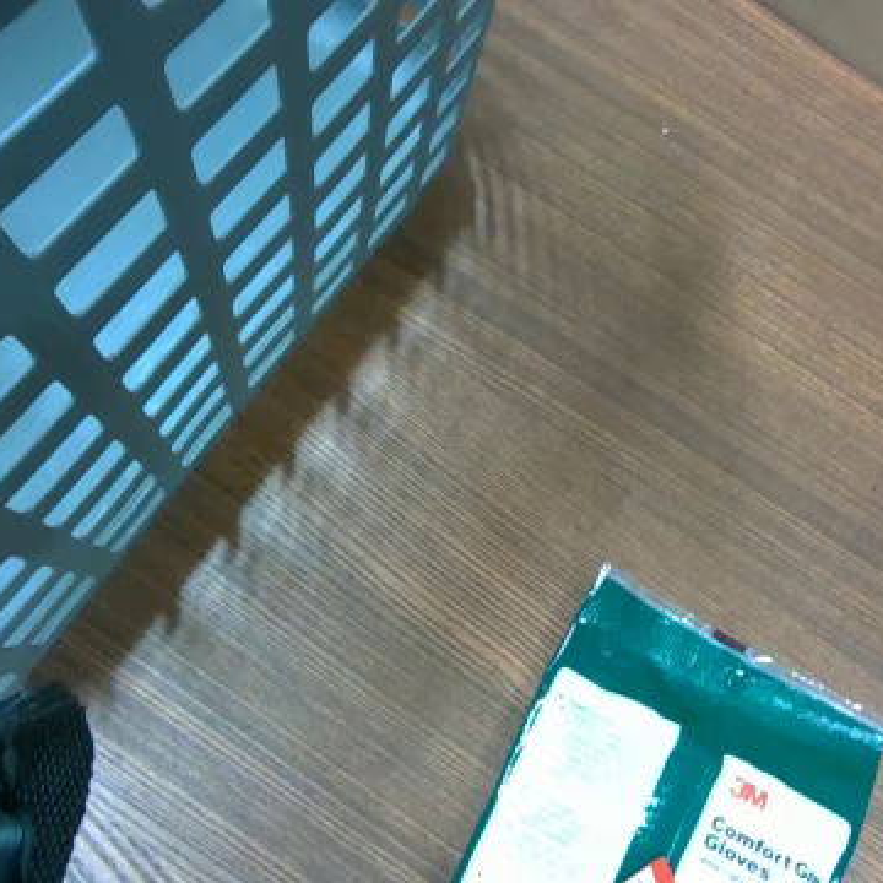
Question: Which way and how far, on each of its three axes, should the hand travel to reach the packet @ (690, 771)? A rough figure will do.
Answer: 0.07 metres to the right, 0.17 metres down, 0.15 metres forward

